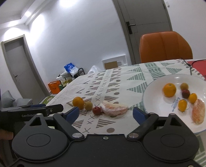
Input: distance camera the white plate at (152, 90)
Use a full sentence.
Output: In camera coordinates, the white plate at (152, 90) has a depth of 22.8 cm.
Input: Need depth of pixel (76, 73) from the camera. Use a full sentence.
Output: From the viewpoint of this photo, pixel (76, 73) is 187.5 cm away.
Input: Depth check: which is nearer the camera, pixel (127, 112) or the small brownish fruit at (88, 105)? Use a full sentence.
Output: The nearer to the camera, of pixel (127, 112) and the small brownish fruit at (88, 105), is pixel (127, 112).
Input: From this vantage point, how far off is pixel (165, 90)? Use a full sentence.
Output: The distance between the lens and pixel (165, 90) is 21.2 cm.
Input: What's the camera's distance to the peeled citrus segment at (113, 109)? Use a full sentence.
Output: The camera depth at the peeled citrus segment at (113, 109) is 23.0 cm.
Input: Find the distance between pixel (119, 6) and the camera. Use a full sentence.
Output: Pixel (119, 6) lies at roughly 118.2 cm from the camera.
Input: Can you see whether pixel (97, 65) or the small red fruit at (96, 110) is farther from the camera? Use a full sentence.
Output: Between pixel (97, 65) and the small red fruit at (96, 110), the one lying at greater depth is pixel (97, 65).
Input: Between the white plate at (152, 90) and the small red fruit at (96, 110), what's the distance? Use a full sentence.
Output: A straight line from the white plate at (152, 90) to the small red fruit at (96, 110) would be 15.6 cm long.
